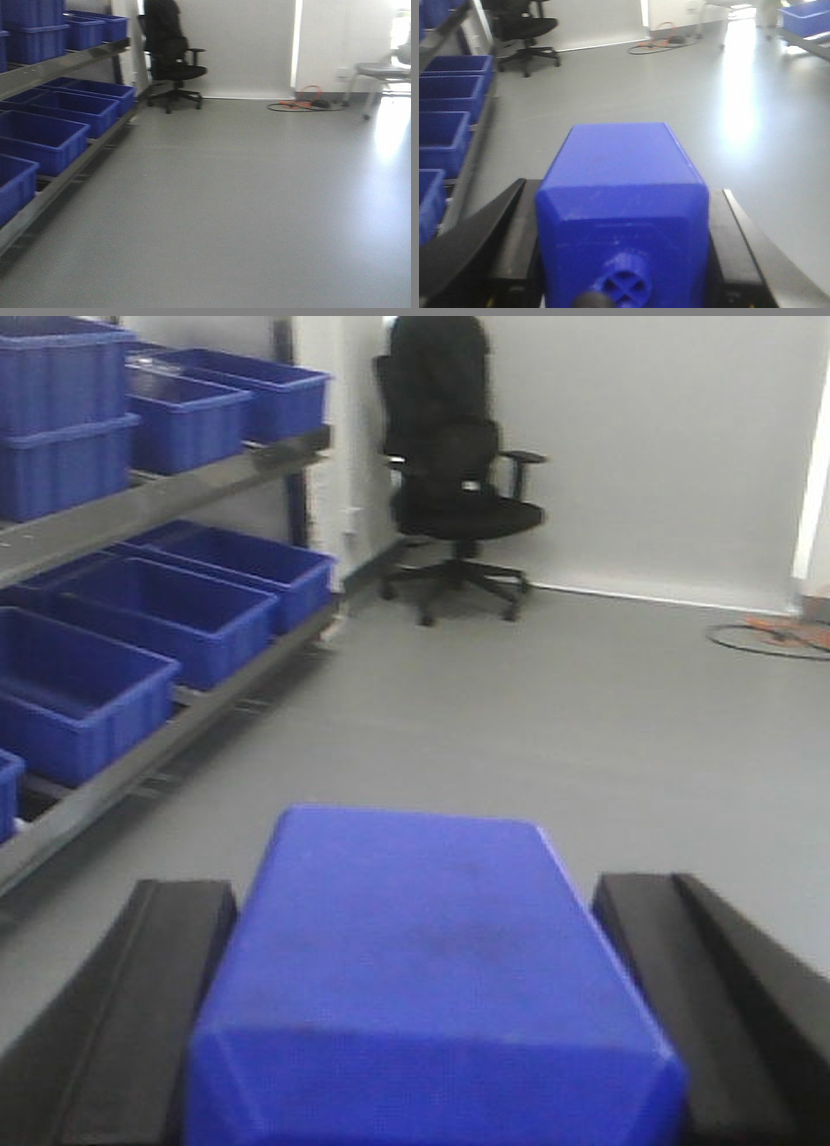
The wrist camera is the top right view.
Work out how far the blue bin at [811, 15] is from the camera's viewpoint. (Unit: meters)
about 2.5 metres
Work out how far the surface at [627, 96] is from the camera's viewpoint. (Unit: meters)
about 2.5 metres
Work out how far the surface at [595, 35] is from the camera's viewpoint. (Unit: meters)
about 3.5 metres
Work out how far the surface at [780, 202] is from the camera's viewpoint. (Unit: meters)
about 1.5 metres
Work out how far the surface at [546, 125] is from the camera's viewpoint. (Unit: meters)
about 2.3 metres
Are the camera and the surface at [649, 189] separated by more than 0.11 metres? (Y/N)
N
